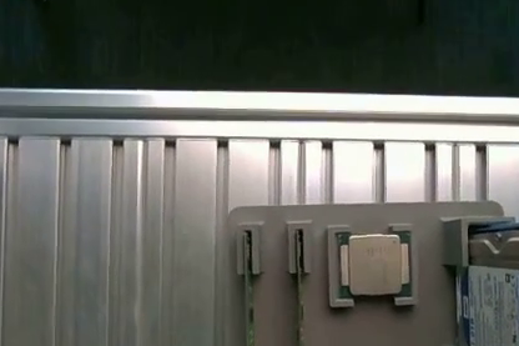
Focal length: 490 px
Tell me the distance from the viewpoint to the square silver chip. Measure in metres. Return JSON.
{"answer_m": 0.353}
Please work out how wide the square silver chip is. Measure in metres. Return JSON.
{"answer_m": 0.039}
